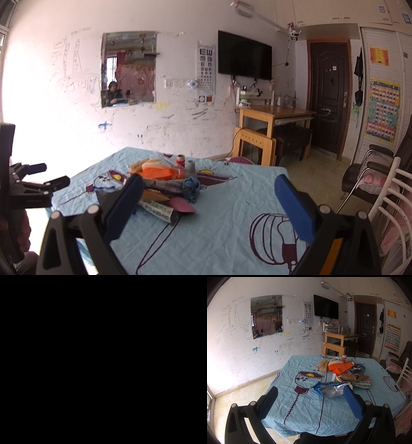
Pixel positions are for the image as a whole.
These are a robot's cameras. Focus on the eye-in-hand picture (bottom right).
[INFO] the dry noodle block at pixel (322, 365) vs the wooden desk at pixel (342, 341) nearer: The dry noodle block
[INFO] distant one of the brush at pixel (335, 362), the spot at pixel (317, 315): The spot at pixel (317, 315)
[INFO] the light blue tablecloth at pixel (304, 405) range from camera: 196mm
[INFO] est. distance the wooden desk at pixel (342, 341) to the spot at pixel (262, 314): 1683mm
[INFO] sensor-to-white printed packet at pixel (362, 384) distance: 218mm
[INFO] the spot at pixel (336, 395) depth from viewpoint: 198mm
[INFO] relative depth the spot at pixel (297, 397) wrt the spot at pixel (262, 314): -740mm
